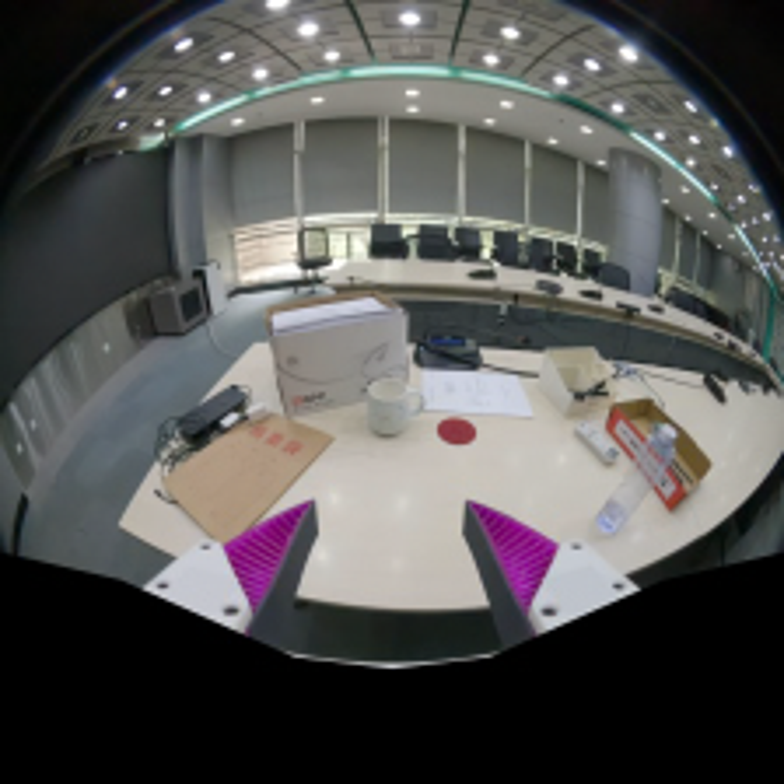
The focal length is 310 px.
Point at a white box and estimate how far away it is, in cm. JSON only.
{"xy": [323, 365], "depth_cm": 67.1}
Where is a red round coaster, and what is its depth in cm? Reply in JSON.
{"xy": [453, 432], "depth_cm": 67.9}
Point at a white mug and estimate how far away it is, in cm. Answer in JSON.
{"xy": [390, 411], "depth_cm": 62.2}
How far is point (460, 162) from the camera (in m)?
4.115
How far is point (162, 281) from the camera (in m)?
3.075
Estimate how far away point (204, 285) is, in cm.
337.8
